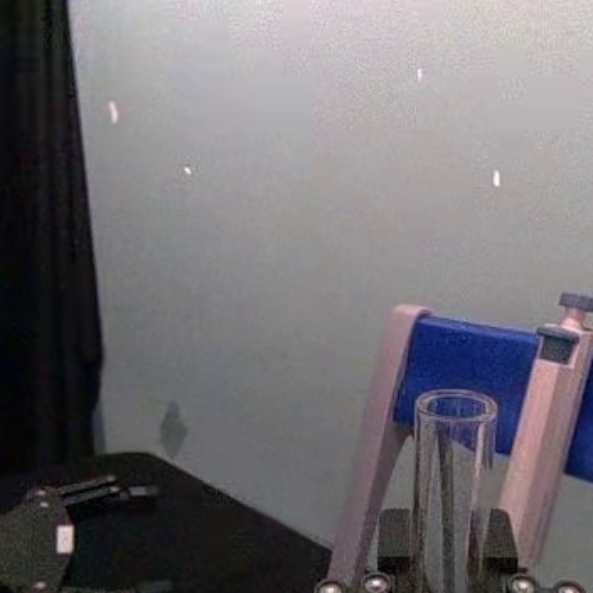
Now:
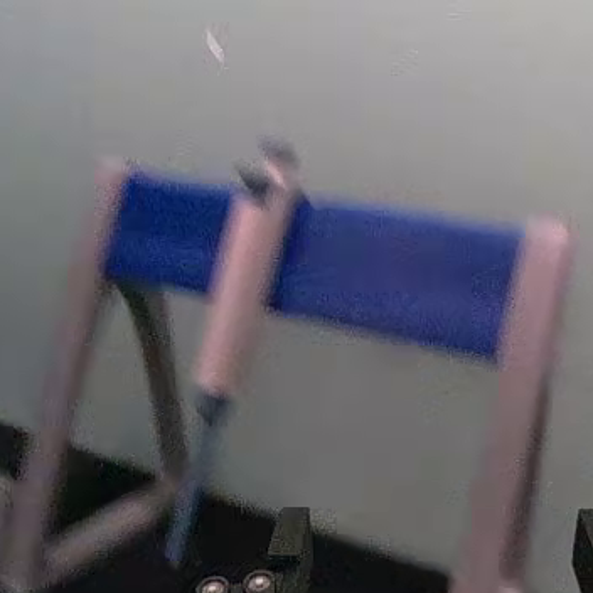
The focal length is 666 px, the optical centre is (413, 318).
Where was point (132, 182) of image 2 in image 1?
[424, 322]
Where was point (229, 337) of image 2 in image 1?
[526, 505]
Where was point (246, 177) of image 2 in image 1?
[543, 330]
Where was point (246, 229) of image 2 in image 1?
[544, 387]
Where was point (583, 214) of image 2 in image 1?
out of view
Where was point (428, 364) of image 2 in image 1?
out of view
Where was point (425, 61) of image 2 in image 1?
out of view
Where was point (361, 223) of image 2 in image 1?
out of view
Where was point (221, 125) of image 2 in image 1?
[503, 252]
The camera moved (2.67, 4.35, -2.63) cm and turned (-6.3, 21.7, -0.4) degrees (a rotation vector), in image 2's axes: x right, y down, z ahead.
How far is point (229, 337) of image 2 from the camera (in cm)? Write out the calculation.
Match in image 1: (526, 505)
Lens distortion: small
Corrected for the turn = (526, 505) rotated by (6.3, -21.7, 0.4) degrees = (270, 428)
Parallax in y = 428 − 337 = 91 px
Pixels from centre = 428 − 318 = 110 px
Depth = (focal length × move down − pixels from centre × move ahead) / parallax = (666 × 4.35 − 110 × (-2.63)) / 91 = (2897.1 − (-289.3)) / 91 = 3186.4 / 91 = 35.0 cm
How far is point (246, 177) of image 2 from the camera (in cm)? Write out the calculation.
Match in image 1: (543, 330)
Lens distortion: small
Corrected for the turn = (543, 330) rotated by (6.3, -21.7, 0.4) degrees = (288, 256)
Parallax in y = 256 − 177 = 79 px
Pixels from centre = 256 − 318 = -62 px
Depth = (focal length × move down − pixels from centre × move ahead) / parallax = (666 × 4.35 − (-62) × (-2.63)) / 79 = (2897.1 − 163.06) / 79 = 2734.04 / 79 = 34.6 cm
